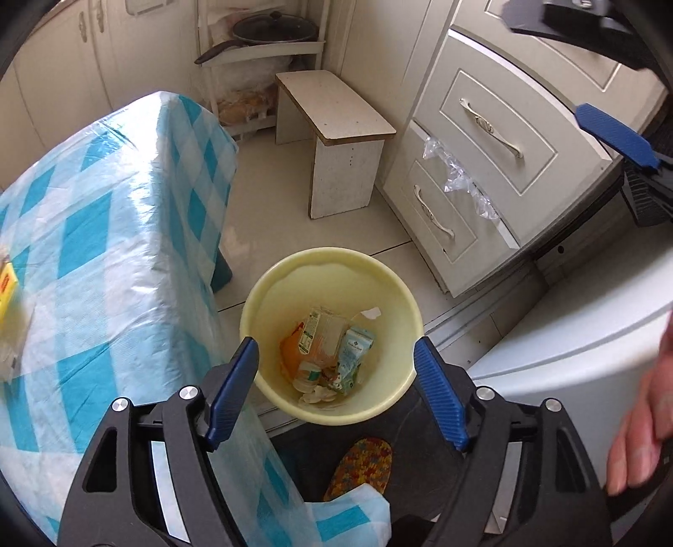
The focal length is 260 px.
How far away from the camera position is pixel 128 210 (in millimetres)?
124

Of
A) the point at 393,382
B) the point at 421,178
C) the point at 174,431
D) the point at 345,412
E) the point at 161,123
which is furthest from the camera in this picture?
the point at 421,178

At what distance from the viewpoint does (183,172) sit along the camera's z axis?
0.837ft

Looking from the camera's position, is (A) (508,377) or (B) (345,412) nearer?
(B) (345,412)

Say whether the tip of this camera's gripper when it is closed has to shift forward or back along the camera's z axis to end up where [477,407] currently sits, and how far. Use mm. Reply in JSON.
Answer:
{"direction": "back", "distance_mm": 67}

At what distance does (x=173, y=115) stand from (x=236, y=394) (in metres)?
0.274

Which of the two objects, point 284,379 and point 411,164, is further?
point 411,164

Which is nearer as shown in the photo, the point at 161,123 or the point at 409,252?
the point at 161,123

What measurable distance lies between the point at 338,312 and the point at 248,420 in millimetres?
250

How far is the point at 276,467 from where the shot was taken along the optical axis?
0.755 ft

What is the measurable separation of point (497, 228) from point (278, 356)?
0.450 m

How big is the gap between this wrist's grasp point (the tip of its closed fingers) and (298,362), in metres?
0.336

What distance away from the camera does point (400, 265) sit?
25.30 inches

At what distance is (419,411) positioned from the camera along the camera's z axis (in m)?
0.487

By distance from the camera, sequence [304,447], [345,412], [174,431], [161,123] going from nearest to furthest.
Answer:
[174,431] → [161,123] → [345,412] → [304,447]

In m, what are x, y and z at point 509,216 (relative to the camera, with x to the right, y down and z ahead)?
(0.277, -0.090, 0.336)

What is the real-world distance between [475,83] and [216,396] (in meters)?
0.474

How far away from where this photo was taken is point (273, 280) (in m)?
0.318

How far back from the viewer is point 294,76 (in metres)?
0.553

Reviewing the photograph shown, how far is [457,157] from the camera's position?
1.267 feet

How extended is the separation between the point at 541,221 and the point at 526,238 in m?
0.045

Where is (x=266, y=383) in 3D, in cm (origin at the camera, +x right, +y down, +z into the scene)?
(-7.2, 11.5, 24.8)

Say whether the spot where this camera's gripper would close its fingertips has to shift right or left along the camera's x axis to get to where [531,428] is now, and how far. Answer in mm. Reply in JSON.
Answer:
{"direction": "right", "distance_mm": 60}

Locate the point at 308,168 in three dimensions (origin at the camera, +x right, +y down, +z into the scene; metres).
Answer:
(-0.080, -0.322, 0.742)

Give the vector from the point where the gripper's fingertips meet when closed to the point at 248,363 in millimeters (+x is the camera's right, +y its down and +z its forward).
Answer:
(-35, 2, -33)

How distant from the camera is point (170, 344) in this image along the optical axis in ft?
0.330

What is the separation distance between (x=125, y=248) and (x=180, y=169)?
0.589 ft
